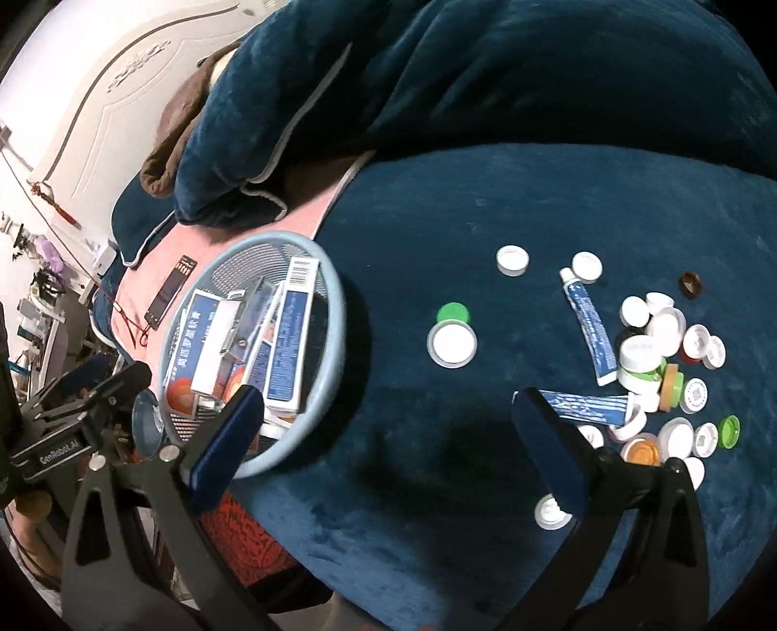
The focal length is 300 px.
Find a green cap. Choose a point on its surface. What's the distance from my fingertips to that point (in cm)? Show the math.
Where the fingertips would meet: at (388, 398), depth ≈ 12.9 cm
Green cap: at (452, 313), depth ≈ 25.5 cm
Ahead = object depth - fingertip depth = 25.5 - 12.9 = 12.6 cm
Right of the fingertips ≈ 5.6 cm
Down from the fingertips ≈ -3.8 cm
Total distance = √(ahead² + right² + down²) = √(12.6² + 5.6² + (-3.8)²) = 14.3 cm
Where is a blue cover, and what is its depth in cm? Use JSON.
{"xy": [486, 194], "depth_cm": 31.0}
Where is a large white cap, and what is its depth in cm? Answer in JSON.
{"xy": [452, 344], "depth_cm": 24.2}
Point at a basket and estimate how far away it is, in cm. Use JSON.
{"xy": [334, 311], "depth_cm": 21.5}
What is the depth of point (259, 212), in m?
0.408
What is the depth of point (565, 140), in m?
0.305
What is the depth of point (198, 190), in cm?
32.7
